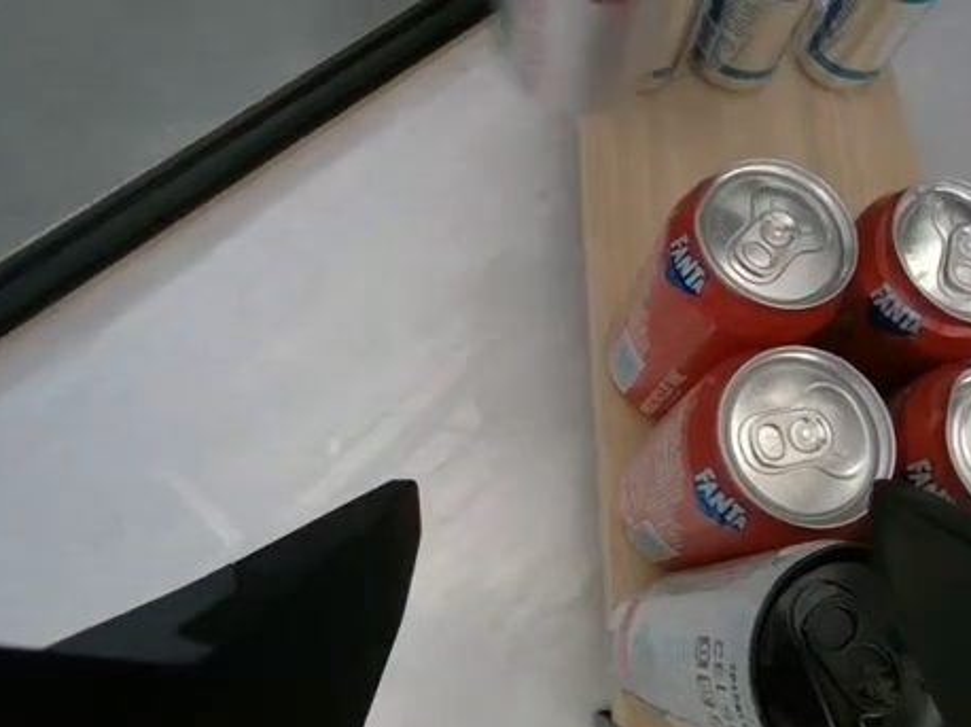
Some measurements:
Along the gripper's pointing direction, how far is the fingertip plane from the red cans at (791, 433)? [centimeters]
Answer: 8.4 cm
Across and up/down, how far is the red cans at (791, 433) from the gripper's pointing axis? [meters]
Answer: Right by 0.052 m and down by 0.024 m
